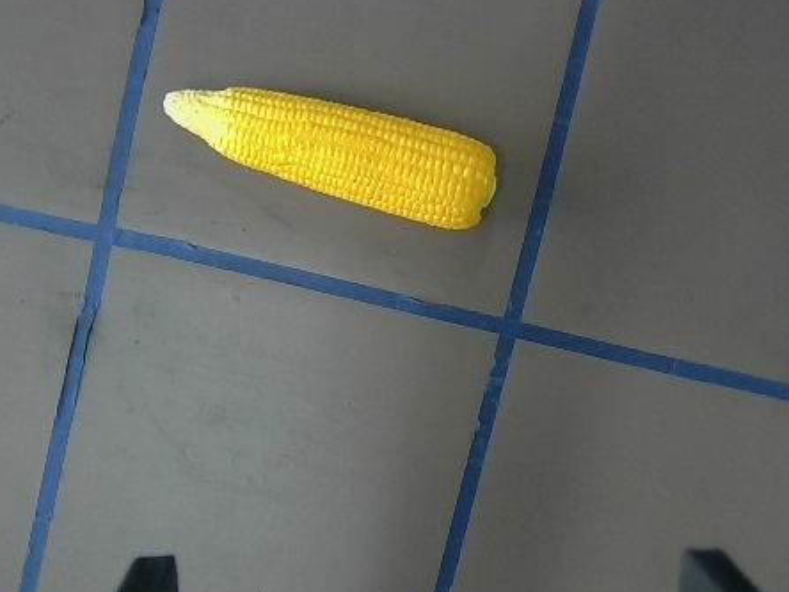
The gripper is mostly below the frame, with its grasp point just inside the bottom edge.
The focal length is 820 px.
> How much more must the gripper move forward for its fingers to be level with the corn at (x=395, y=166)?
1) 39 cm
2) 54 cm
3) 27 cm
3
